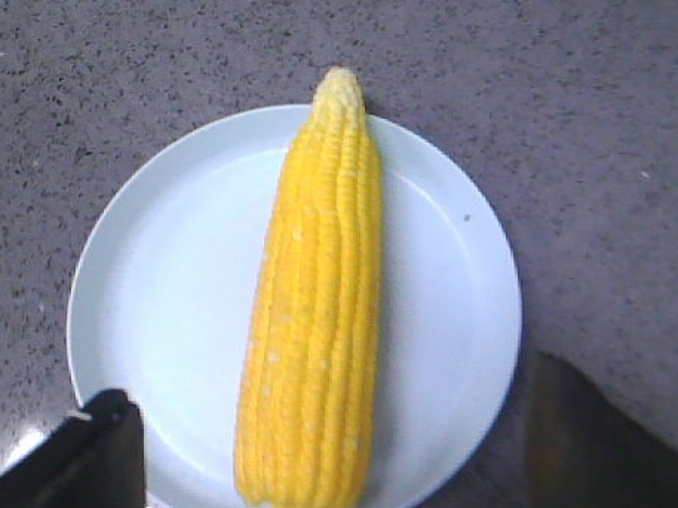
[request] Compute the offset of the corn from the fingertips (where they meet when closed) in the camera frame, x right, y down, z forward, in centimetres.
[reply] (-0.9, 2.0, 14.4)
